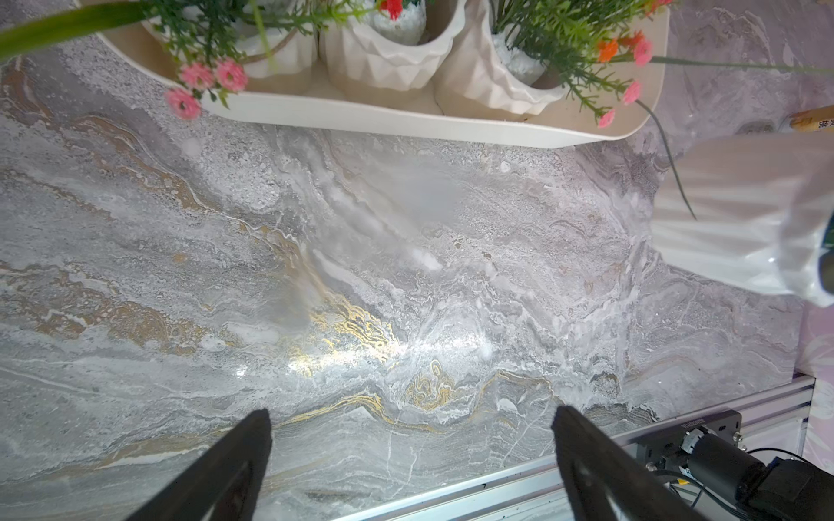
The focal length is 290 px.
Input: Would you say the long stem near (661, 129) is less than 27 inches from the gripper's fingertips?
Output: Yes.
